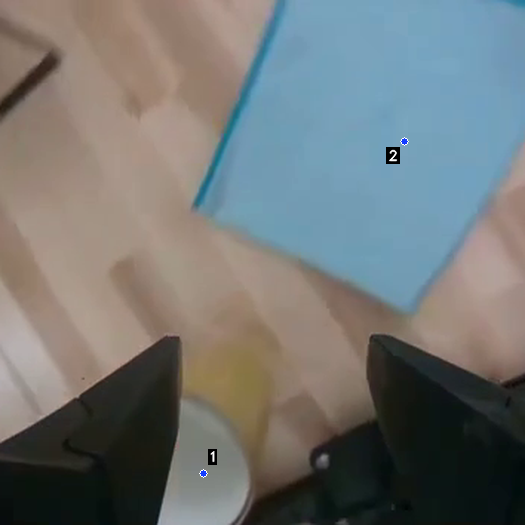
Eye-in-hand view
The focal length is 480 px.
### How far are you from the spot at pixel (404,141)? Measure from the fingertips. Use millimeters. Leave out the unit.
239

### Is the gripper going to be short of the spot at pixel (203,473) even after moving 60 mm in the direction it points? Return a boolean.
True

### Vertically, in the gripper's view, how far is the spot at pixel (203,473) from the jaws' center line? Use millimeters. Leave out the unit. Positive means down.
+122

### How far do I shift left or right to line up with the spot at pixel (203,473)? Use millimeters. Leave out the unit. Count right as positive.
-23

